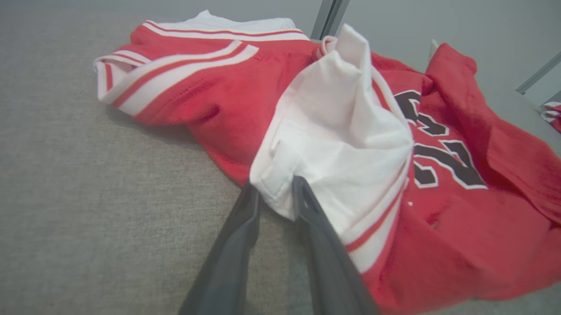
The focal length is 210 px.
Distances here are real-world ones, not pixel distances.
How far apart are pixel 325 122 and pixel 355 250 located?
0.07 m

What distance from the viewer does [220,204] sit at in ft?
0.34

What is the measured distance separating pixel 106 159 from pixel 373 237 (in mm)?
129

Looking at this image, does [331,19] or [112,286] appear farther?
[331,19]

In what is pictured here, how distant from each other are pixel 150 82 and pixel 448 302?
0.15 meters

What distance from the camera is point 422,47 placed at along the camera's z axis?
661 mm

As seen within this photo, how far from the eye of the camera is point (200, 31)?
18.9cm

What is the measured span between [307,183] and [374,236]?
36 millimetres

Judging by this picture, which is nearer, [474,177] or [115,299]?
[115,299]

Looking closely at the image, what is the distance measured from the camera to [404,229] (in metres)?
0.09

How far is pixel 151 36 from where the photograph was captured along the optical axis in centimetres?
16.3

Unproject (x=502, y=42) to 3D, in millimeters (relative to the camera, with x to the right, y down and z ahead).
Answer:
(763, -429, 687)

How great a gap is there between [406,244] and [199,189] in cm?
9.5

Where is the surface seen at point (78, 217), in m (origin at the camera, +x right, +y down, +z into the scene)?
(-0.083, 0.021, 0.086)

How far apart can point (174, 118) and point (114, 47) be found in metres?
0.12

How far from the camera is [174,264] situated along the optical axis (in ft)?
0.28

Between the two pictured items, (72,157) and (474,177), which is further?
(474,177)

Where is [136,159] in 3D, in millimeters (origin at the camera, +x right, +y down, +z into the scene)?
(-72, -4, 107)

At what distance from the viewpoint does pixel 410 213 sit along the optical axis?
0.09 m

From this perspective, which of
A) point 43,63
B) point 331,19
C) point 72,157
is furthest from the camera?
point 331,19

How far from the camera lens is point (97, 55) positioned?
0.15 m

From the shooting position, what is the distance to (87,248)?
8.1cm

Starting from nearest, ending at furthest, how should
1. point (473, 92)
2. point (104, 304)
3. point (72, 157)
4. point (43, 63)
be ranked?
point (104, 304), point (72, 157), point (43, 63), point (473, 92)
